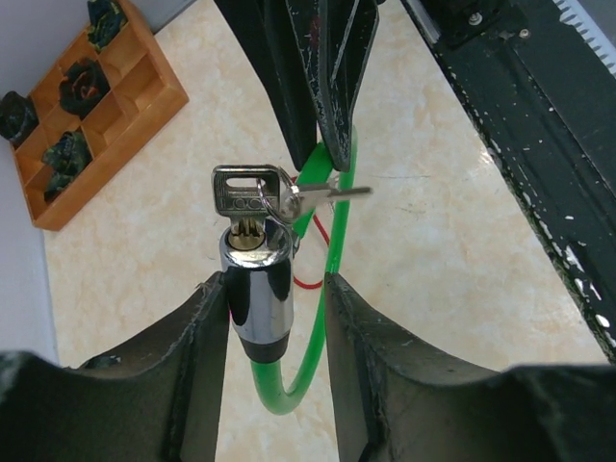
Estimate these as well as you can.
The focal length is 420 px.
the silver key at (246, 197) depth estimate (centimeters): 11
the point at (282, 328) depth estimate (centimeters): 14
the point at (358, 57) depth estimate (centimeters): 19
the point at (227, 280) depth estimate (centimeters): 12
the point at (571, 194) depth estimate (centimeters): 40
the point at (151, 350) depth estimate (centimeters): 8
